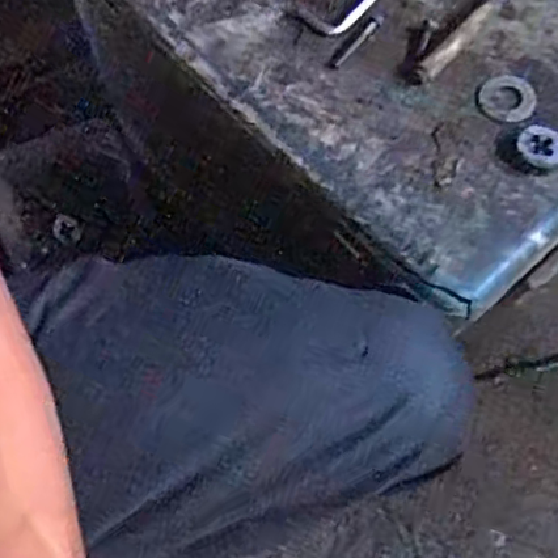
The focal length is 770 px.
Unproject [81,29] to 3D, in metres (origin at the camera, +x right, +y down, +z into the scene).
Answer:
(-0.163, -0.206, 0.621)

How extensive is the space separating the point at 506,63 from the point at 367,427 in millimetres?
399

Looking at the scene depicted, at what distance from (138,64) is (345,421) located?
422mm

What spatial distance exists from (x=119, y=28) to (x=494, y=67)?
0.997 feet

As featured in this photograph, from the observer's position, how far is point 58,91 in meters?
0.64

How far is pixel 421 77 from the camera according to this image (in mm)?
600

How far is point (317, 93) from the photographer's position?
0.60 metres

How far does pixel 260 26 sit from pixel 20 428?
1.315 ft

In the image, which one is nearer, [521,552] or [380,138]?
[380,138]

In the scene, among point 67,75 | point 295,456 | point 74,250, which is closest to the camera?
point 67,75

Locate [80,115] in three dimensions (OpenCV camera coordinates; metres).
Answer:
(-0.168, -0.138, 0.641)

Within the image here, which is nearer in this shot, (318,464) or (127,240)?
(127,240)

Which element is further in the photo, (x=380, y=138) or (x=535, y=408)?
(x=535, y=408)

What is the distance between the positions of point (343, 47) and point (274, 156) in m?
0.11

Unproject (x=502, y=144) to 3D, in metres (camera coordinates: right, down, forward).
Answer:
(0.169, -0.102, 0.583)

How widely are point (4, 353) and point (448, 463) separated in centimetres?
60.5

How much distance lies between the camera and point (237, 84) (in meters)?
0.60

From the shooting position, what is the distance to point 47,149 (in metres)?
0.66

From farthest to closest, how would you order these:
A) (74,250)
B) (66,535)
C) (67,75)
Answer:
(74,250)
(67,75)
(66,535)

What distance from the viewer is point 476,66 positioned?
0.61 metres

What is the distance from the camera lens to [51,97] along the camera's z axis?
64.4cm

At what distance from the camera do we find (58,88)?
2.089 ft

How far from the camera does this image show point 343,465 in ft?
2.72
